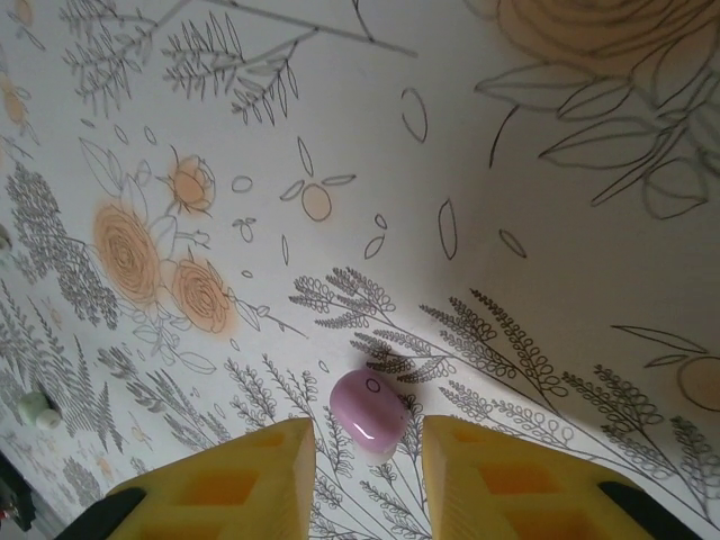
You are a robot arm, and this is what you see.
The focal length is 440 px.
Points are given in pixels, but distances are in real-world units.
**Question:** What distance is there between point (606, 29) and point (123, 329)?
**Answer:** 0.197m

**Question:** Tell me the distance between the camera and point (521, 416).
**Answer:** 0.100m

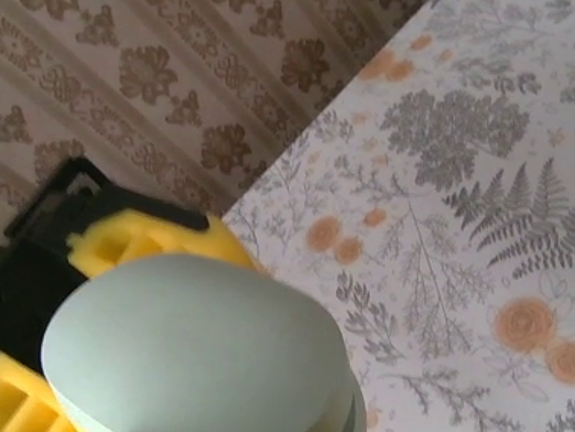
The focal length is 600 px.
**Question:** What distance is there between point (536, 189) and point (180, 259)?
**Answer:** 0.418m

**Question:** Tell me the distance between the camera and point (180, 259).
**Answer:** 0.114m

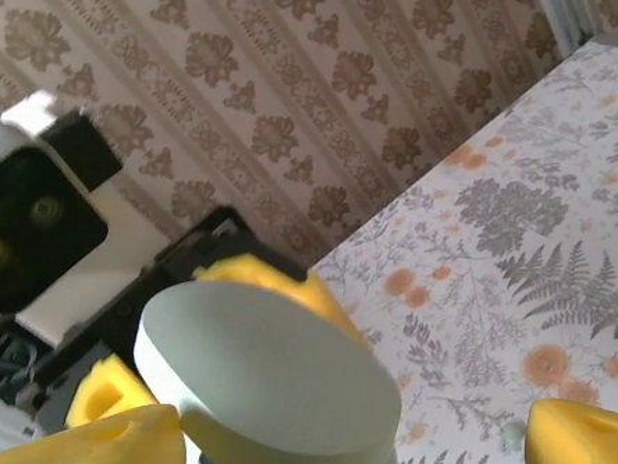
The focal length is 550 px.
**Question:** What distance is there between point (561, 66) and point (67, 77)?
**Answer:** 0.654m

**Question:** Tell me the distance between the camera and point (357, 74).
**Answer:** 0.753m

